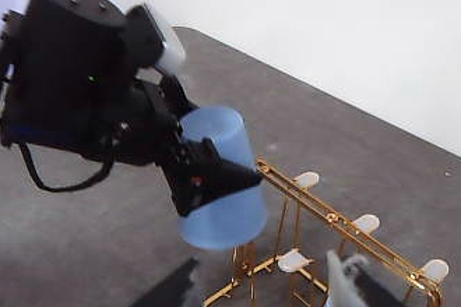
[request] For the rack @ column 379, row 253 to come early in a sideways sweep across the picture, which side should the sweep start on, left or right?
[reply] right
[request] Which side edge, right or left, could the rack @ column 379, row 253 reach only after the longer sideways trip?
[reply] left
